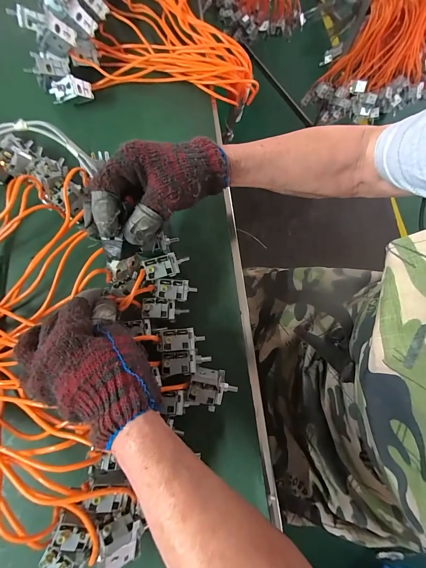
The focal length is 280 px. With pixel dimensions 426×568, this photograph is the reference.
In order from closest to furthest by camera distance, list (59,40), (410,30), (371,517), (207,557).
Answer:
(207,557) < (371,517) < (59,40) < (410,30)

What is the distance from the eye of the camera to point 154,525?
210 mm

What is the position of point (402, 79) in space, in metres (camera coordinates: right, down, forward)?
(0.614, -0.660, 0.867)

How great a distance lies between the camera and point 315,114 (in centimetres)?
103.6

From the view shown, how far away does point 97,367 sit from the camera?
9.27 inches

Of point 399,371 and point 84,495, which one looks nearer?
point 399,371

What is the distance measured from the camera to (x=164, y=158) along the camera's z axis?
0.272m

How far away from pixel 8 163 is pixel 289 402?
50.9 centimetres

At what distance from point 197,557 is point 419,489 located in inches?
6.34

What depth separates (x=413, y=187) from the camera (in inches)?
10.50

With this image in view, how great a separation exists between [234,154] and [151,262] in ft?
0.499

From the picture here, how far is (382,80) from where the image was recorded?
0.908 metres

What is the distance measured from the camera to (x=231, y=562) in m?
0.184

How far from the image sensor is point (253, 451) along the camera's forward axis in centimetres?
32.8

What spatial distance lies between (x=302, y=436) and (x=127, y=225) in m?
0.351

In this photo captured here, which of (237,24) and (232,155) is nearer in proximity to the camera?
(232,155)

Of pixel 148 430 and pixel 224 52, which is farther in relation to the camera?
pixel 224 52

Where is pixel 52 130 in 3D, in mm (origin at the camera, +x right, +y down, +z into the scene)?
(-159, -153, 278)

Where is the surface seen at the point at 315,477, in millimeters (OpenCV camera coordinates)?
(134, 253, 359)

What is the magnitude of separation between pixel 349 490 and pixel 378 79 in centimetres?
116.7

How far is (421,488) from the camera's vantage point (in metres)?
0.189

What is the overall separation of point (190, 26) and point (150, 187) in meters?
0.394

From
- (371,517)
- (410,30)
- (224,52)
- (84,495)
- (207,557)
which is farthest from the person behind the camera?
(410,30)
